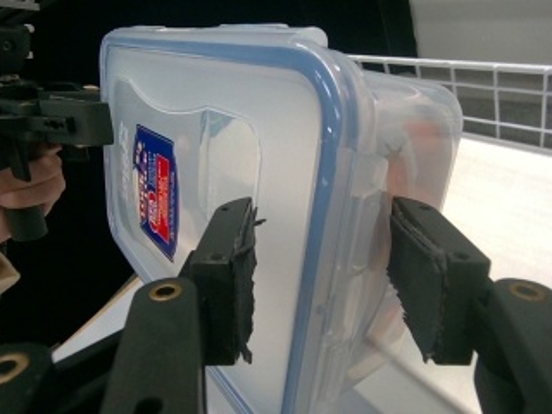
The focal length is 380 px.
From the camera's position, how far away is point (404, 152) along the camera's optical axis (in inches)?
4.01

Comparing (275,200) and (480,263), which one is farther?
(275,200)

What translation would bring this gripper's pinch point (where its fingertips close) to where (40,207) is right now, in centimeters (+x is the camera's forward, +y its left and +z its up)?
(16.5, 18.4, 0.6)

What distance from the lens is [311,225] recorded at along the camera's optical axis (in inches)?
3.55

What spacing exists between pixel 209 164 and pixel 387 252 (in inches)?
3.19

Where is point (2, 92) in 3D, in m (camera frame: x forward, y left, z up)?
(0.248, 0.176, 0.074)

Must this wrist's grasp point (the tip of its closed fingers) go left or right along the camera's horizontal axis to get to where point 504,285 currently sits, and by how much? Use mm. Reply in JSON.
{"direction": "right", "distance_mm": 28}

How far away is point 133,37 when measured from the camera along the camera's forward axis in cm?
19.7

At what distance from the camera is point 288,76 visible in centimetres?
9.2

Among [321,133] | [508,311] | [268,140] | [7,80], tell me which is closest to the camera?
[508,311]

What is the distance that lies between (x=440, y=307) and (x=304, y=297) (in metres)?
0.035

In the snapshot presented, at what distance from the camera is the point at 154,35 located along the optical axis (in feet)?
0.592

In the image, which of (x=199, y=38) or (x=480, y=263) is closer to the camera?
(x=480, y=263)

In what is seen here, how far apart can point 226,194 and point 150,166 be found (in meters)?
0.078

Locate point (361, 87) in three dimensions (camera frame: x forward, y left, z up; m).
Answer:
(0.081, -0.019, 0.026)

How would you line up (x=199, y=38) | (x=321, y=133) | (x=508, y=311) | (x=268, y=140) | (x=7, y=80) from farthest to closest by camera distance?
(x=7, y=80) → (x=199, y=38) → (x=268, y=140) → (x=321, y=133) → (x=508, y=311)

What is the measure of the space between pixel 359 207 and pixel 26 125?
0.634 feet

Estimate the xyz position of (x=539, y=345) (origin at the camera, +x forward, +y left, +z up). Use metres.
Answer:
(0.051, -0.037, -0.020)

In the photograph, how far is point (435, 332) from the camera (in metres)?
0.073

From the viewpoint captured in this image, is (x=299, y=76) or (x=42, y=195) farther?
(x=42, y=195)

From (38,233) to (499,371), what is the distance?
0.308m

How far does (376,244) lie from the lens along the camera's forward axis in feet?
0.328

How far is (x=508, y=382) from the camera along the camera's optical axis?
0.060 meters

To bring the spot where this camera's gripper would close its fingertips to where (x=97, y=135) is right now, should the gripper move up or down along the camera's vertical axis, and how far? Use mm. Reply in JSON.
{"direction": "up", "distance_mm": 45}

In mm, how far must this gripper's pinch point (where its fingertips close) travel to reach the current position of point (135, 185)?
147

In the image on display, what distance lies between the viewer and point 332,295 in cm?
9.5

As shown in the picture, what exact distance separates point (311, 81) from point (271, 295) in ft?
0.205
